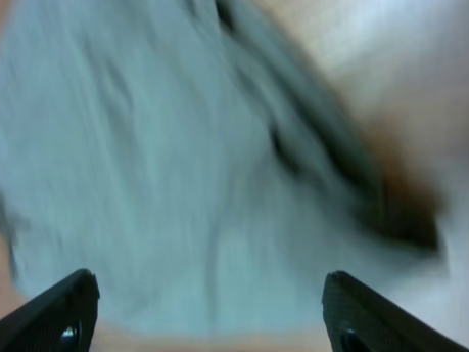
**Determine the displacement, expressed in the gripper frame, that brings the fingertips to the grey fabric at (161, 90).
[A] 3.3 cm to the right / 2.5 cm up / 15.1 cm forward
[B] 3.3 cm to the right / 2.5 cm down / 15.1 cm forward
[C] 3.3 cm to the left / 2.5 cm down / 15.1 cm forward
[D] 3.3 cm to the left / 2.5 cm up / 15.1 cm forward**
[D] 3.3 cm to the left / 2.5 cm up / 15.1 cm forward

